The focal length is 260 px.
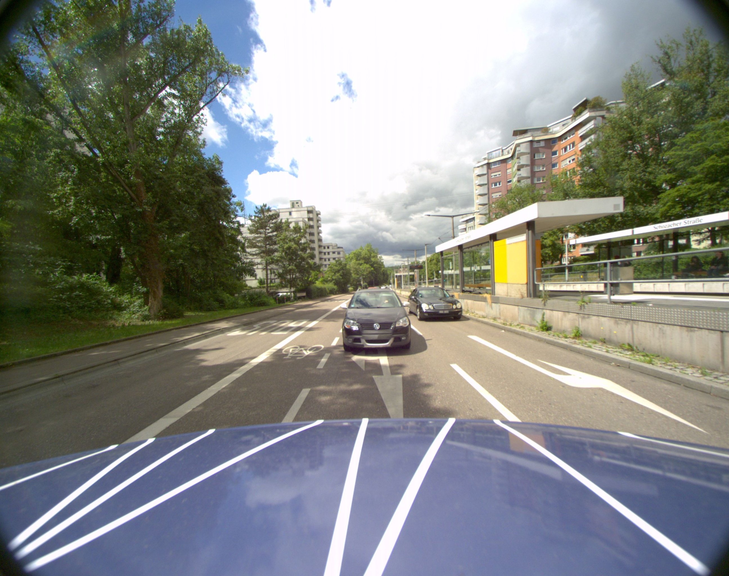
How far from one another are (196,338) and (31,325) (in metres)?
6.79

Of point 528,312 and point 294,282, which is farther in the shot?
point 294,282

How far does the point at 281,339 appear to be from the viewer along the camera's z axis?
8.72 meters

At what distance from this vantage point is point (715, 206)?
22.2 m

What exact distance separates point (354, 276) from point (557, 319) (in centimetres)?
6024

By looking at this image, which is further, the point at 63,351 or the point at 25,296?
the point at 25,296

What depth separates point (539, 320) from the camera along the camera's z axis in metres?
7.23

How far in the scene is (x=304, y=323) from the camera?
494 inches

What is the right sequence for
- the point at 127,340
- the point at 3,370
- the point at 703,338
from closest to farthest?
the point at 703,338, the point at 3,370, the point at 127,340

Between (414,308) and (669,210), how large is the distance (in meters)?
29.8

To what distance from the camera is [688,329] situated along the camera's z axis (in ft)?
12.7

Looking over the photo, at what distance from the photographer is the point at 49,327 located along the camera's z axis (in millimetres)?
9820

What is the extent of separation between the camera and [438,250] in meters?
17.1

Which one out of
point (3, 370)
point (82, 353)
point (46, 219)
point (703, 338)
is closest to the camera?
point (703, 338)

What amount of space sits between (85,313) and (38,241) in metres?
8.02

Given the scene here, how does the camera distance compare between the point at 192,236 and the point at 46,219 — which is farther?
the point at 46,219

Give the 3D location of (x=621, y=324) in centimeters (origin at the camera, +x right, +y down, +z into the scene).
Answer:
(488, 63, 489)

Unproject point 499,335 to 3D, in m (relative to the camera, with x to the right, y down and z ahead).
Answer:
(4.19, 1.41, 8.06)

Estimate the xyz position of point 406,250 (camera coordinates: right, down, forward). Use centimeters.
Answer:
(951, -954, 6026)

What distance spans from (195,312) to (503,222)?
19.5 m

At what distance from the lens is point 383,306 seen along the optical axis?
7645 millimetres

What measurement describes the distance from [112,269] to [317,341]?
23.0 m

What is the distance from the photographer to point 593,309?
560cm
